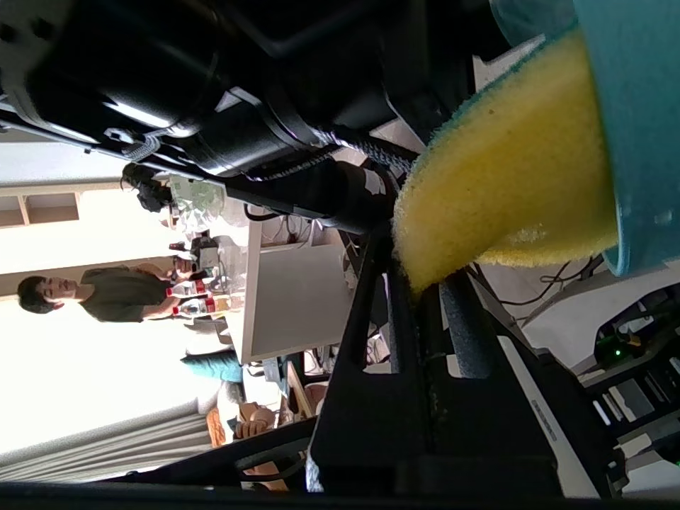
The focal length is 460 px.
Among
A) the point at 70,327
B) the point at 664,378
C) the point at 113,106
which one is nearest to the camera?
the point at 113,106

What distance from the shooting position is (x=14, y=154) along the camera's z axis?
288.0cm

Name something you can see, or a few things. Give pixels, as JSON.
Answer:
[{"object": "sponge", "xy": [512, 191]}]

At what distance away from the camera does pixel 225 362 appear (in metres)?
3.545

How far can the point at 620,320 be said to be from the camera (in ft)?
3.197

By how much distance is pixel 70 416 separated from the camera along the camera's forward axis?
382.8 cm

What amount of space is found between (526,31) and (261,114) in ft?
0.358

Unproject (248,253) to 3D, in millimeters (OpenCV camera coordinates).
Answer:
(-283, -4, 1446)

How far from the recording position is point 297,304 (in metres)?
2.073

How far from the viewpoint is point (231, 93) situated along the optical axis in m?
0.189

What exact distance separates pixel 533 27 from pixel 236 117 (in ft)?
0.409

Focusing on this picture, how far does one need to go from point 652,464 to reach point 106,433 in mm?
4129

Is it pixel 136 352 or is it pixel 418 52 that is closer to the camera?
pixel 418 52

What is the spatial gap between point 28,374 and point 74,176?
159.4 centimetres

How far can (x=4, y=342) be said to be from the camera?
337.5 centimetres

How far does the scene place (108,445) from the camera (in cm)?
385.4

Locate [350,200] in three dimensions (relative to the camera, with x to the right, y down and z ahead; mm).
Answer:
(14, -66, 554)

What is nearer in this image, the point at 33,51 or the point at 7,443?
the point at 33,51
